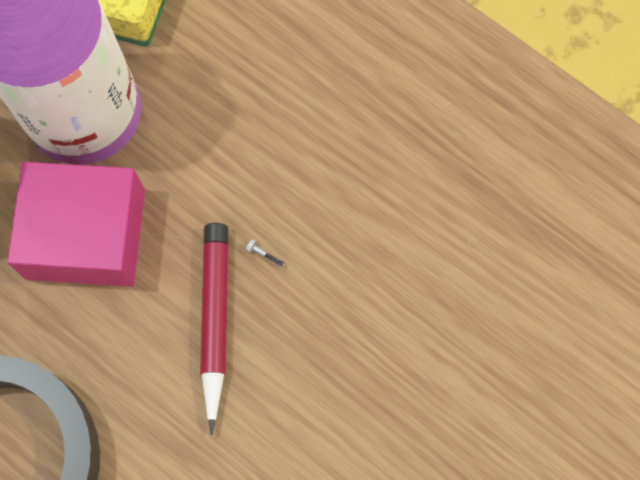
> Could you estimate how far the block seen at column 77, row 224 is from the camera? Measure in cm.
~61.9 cm
> Compute the depth of the marker seen at column 214, row 315 in camera coordinates. Measure in cm.
~62.8 cm
> Could you check if the surface at column 203, row 243 is closer to the camera than 98 cm? Yes or no?
yes
> Determine whether the bolt seen at column 263, row 253 is positioned at a distance of less than 30 cm from the camera. Yes or no?
no
> I'd like the distance from the camera to the surface at column 58, row 389. Measure in cm.
~60.9 cm
